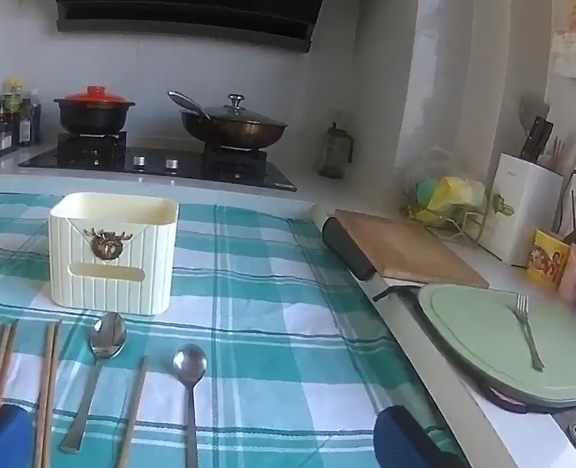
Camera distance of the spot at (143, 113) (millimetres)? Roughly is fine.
1407 mm.

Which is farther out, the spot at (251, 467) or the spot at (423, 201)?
The spot at (423, 201).

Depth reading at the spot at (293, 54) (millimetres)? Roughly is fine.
1444 mm.

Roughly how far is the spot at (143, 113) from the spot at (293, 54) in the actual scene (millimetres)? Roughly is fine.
597 mm.

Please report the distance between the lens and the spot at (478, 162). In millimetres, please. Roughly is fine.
1025 mm.

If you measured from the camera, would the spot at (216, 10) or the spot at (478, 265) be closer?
The spot at (478, 265).

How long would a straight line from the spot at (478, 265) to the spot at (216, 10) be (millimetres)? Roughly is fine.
1082 mm.

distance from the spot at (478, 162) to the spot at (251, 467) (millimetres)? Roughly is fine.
981 mm.

